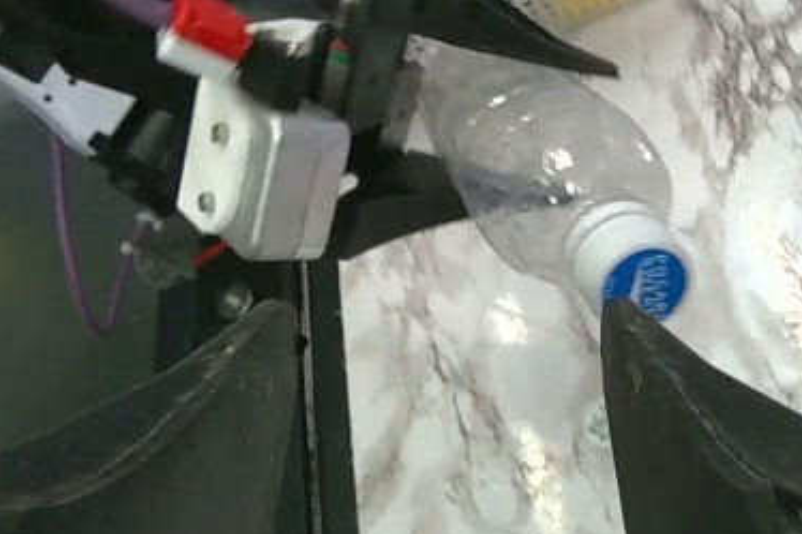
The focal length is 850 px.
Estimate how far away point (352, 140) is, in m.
0.306
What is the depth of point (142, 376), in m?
0.647
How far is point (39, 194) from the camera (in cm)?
80.0
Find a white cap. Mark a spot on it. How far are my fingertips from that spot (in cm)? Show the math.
Where the fingertips would meet: at (447, 319), depth ≈ 14.9 cm
White cap: at (631, 256), depth ≈ 22.1 cm
Ahead = object depth - fingertip depth = 22.1 - 14.9 = 7.2 cm
Right of the fingertips ≈ 4.5 cm
Down from the fingertips ≈ -0.7 cm
Distance = √(ahead² + right² + down²) = √(7.2² + 4.5² + (-0.7)²) = 8.5 cm
